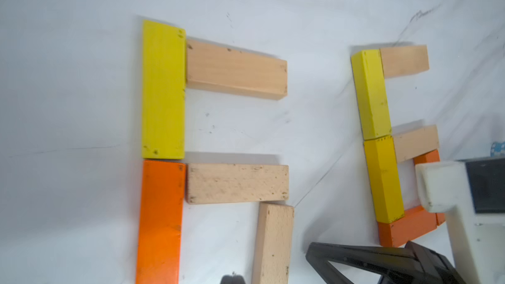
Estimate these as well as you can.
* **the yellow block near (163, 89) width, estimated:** 0.03 metres
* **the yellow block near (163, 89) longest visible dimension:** 0.09 metres
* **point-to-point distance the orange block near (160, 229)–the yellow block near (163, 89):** 0.09 metres
